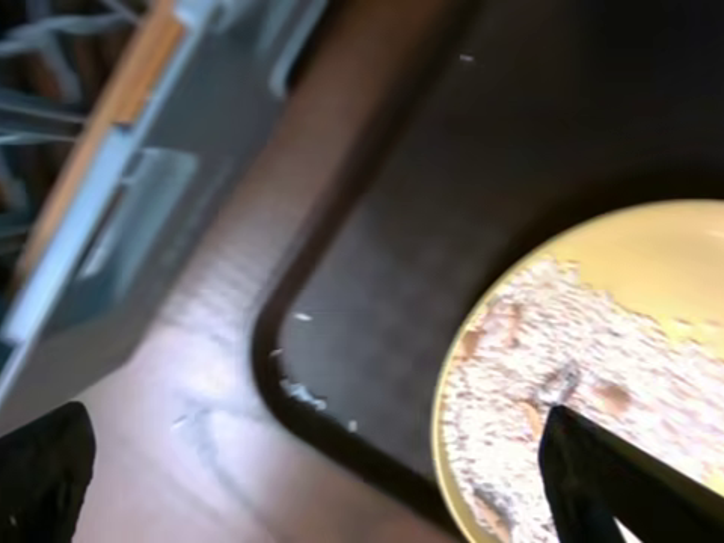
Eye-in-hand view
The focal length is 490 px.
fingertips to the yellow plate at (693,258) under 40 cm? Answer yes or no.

yes

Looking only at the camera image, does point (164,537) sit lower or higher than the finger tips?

In the camera image, point (164,537) appears lower than the finger tips.

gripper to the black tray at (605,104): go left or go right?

Right, judging by the image.

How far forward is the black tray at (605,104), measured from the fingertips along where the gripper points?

Roughly 13.5 cm ahead of the tips.

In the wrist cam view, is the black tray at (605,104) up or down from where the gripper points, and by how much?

5.0 cm up relative to the gripper axis.

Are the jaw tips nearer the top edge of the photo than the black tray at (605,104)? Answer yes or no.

No.

